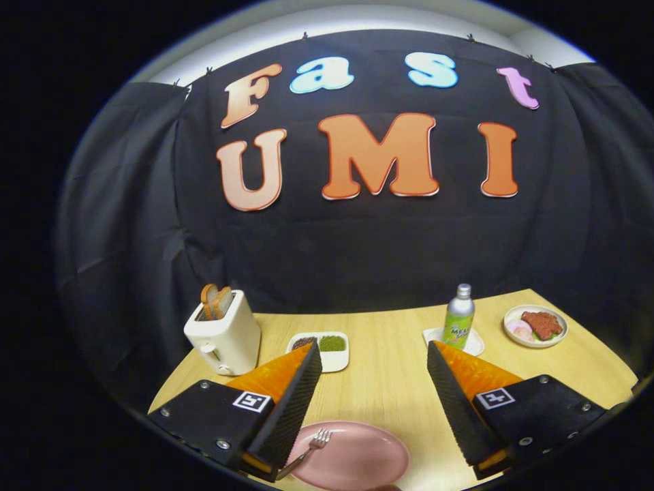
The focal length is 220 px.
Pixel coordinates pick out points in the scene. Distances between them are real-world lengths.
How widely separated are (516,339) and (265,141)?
1.00 m

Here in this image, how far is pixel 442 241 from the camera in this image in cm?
65.7

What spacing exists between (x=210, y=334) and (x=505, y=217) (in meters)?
0.93

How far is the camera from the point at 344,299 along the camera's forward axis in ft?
2.63

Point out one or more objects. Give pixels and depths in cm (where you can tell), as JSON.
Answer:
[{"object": "pink plate", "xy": [361, 458]}, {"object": "small white dish", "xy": [326, 349], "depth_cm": 49.9}, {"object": "green bottle", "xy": [458, 316], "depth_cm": 36.9}, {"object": "silver fork", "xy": [314, 444]}, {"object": "cream toaster", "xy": [223, 335], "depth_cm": 37.9}]

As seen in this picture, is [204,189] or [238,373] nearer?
[238,373]

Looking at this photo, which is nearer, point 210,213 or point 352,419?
point 352,419

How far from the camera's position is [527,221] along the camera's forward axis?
0.56 m

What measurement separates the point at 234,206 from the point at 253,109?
427 mm

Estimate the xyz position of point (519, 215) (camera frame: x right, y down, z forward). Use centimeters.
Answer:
(66.6, -13.4, 56.6)

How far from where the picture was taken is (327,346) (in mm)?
509

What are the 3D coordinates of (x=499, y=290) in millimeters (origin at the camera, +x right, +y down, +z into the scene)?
(673, 207, 677)

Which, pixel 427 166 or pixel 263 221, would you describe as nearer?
pixel 427 166

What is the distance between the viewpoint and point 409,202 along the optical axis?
640mm

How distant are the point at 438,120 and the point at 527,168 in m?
0.38

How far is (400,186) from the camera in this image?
0.63m

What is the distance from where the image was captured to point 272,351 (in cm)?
52.6

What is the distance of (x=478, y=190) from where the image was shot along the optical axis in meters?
0.58
